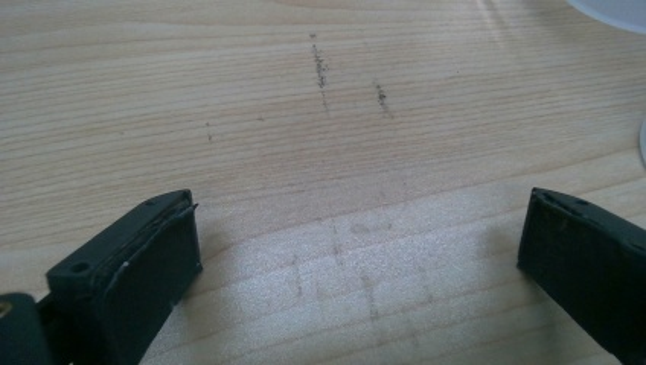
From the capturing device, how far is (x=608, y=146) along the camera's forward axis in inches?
4.50

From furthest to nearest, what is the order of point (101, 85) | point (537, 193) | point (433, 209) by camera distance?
point (101, 85) → point (433, 209) → point (537, 193)

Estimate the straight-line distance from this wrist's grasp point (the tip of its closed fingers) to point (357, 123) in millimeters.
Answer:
28

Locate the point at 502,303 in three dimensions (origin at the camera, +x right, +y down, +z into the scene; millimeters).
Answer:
(50, 34, 91)

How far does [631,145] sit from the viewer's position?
0.375 ft

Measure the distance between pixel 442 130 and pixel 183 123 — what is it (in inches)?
3.67

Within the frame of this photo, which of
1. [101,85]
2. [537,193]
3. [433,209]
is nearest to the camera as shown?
[537,193]

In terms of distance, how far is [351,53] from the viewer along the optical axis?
5.26 inches

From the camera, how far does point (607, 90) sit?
4.95 inches

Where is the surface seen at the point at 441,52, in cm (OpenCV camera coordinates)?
(4.9, -5.3, 13.4)

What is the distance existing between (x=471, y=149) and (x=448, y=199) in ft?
0.072

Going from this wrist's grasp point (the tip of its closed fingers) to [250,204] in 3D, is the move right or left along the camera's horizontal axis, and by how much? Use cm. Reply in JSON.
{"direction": "left", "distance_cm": 3.3}

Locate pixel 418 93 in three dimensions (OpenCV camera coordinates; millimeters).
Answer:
(37, -34, 125)

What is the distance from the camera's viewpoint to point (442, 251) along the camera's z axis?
0.322 ft

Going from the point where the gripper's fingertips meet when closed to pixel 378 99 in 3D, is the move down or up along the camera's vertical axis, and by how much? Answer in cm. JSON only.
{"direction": "up", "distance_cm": 3.8}

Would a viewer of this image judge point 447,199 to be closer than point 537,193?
No

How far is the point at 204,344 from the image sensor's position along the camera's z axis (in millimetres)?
88

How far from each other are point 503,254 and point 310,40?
10.7 cm

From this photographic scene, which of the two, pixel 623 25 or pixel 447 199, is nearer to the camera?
pixel 447 199

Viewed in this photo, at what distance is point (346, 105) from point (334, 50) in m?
0.028

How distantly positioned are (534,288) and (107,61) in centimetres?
17.1

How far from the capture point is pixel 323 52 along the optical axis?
0.134 meters

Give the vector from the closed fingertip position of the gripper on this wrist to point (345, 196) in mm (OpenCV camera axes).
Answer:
(-3, -2, -6)

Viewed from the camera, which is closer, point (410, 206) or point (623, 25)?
point (410, 206)

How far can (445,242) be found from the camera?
0.326 feet

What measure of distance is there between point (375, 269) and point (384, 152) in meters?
0.040

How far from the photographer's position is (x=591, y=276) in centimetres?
6.7
